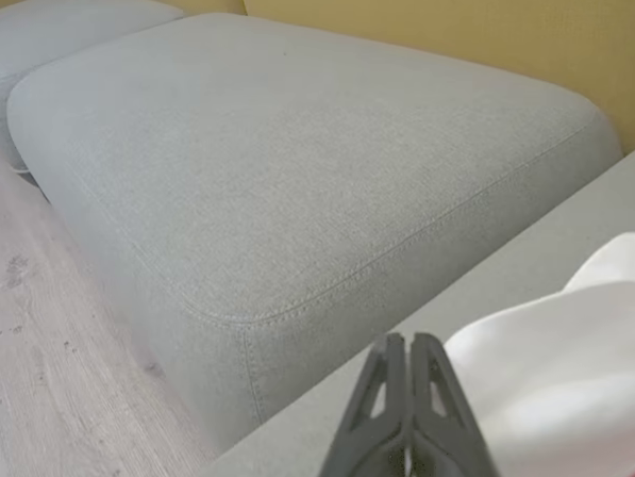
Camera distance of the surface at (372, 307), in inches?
17.8 in
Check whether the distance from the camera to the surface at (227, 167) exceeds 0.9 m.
no
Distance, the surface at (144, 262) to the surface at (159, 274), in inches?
1.5 in
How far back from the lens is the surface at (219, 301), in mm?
460 mm
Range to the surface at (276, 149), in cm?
60.6 cm
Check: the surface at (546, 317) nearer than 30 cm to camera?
yes
